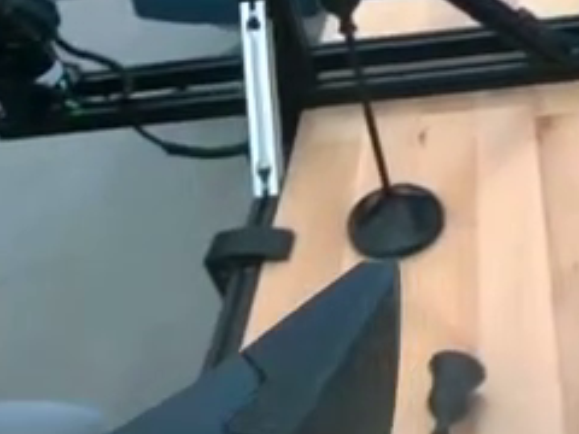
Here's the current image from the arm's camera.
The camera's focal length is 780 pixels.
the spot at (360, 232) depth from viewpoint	554 millimetres
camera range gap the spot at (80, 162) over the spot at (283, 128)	1664 millimetres
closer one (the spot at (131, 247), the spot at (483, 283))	the spot at (483, 283)
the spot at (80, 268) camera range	2001 millimetres
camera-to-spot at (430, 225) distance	538 millimetres
